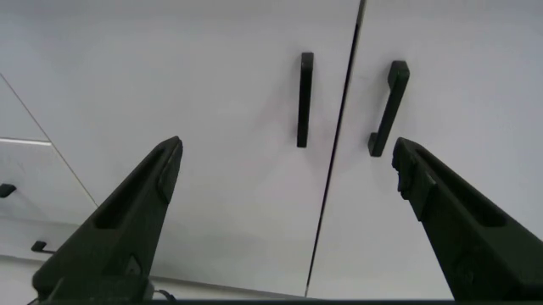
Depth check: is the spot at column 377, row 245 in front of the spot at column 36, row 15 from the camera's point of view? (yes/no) No.
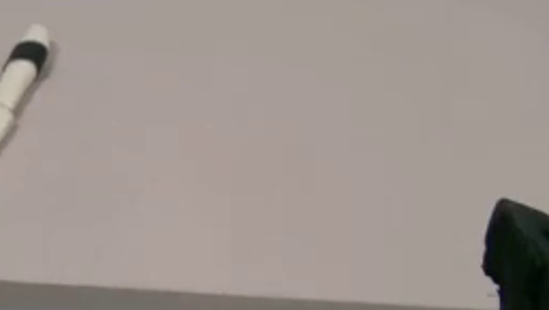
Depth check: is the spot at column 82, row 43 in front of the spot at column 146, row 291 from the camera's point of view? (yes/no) No.
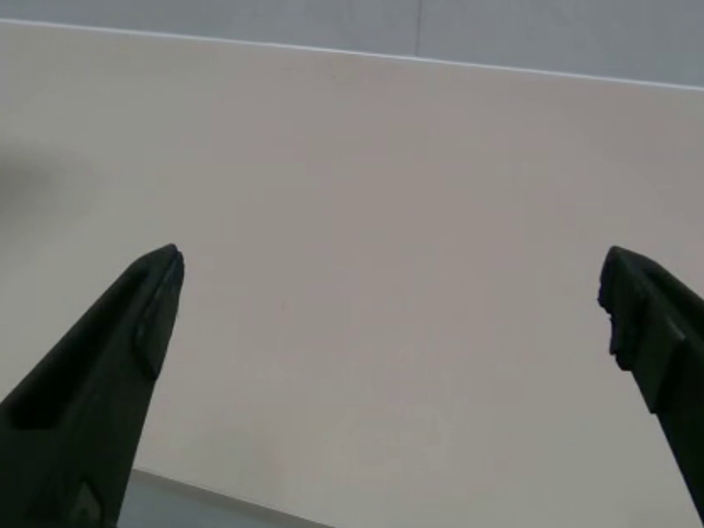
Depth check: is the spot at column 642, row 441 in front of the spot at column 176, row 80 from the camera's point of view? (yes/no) Yes.
